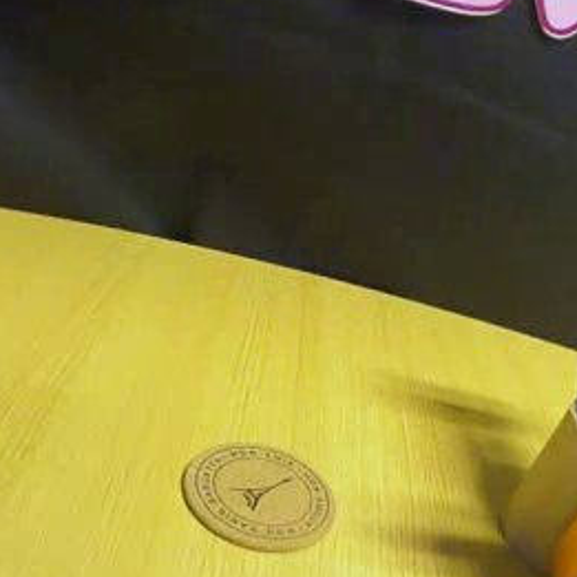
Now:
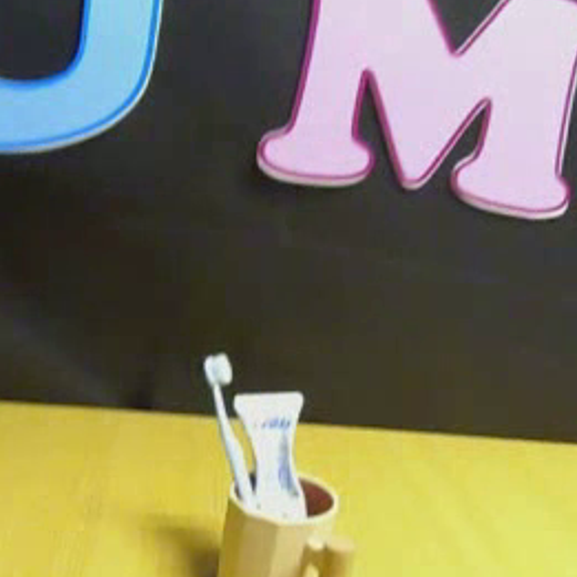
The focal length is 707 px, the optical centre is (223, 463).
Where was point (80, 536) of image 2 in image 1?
[51, 380]
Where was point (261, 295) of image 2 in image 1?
[349, 130]
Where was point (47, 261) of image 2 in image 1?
[95, 59]
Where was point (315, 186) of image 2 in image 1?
[434, 11]
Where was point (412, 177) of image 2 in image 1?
[558, 26]
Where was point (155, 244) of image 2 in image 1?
[228, 51]
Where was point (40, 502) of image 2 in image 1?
[19, 334]
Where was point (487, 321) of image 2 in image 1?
out of view
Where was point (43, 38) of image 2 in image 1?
out of view
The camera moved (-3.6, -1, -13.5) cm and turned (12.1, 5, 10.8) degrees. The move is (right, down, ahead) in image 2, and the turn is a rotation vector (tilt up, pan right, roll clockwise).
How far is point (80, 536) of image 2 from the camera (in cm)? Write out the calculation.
Match in image 1: (51, 380)
Lens distortion: too large to triangulate
Depth: about 58.6 cm
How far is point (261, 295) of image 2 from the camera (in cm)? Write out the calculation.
Match in image 1: (349, 130)
Lens distortion: too large to triangulate
Depth: about 74.5 cm
